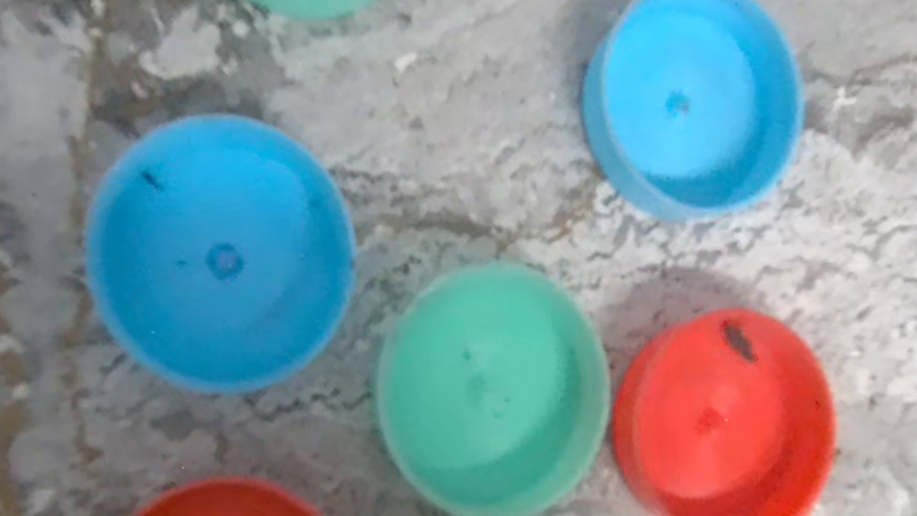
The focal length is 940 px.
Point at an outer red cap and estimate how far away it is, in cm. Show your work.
Position in the image: (727, 398)
Edges: (631, 366), (824, 482)
Apparent span = √((824 - 631)² + (482 - 366)²) = 225 px
Actual span ≈ 2.8 cm
Distance = focal length · actual span / apparent span = 940 · 2.8 / 225 = 11.7 cm
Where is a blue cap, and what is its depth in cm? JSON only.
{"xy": [691, 85], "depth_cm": 11.6}
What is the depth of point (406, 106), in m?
0.108
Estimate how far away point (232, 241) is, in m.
0.100
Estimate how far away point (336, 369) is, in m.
0.105
